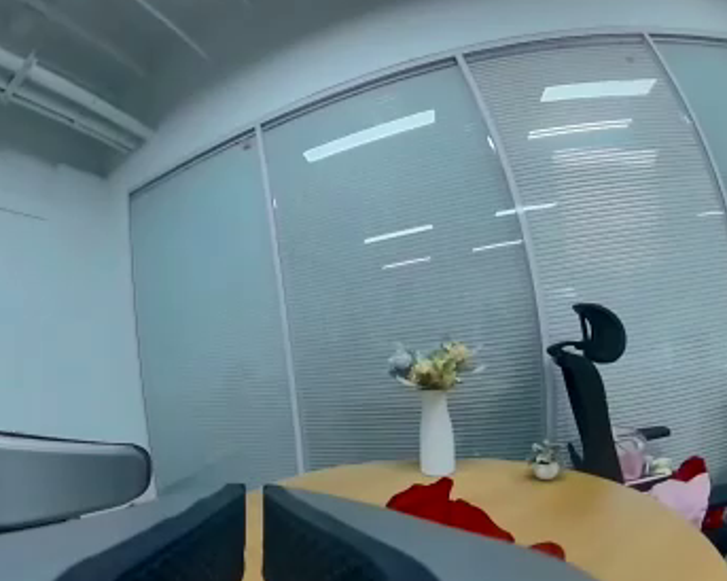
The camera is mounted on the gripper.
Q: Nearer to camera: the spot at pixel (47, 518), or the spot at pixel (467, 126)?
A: the spot at pixel (47, 518)
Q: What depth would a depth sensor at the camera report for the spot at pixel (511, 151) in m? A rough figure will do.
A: 1.4 m
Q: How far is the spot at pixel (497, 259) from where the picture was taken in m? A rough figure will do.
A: 1.4 m
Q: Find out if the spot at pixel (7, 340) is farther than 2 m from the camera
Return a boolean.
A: false
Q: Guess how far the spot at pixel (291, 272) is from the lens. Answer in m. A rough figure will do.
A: 1.5 m
